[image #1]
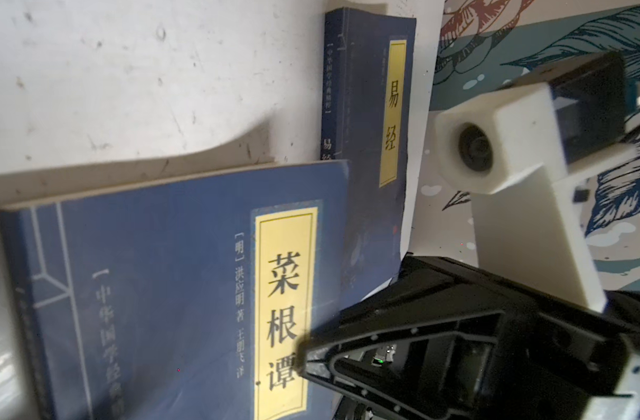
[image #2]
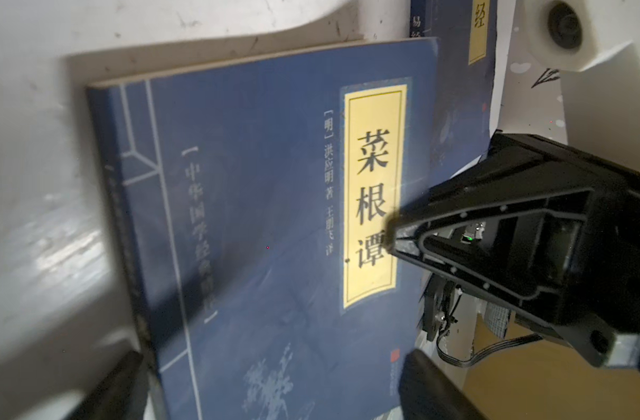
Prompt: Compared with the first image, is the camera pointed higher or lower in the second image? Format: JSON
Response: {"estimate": "lower"}

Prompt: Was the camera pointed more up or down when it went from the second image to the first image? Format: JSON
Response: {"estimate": "up"}

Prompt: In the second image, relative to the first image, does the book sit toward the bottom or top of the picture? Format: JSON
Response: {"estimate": "top"}

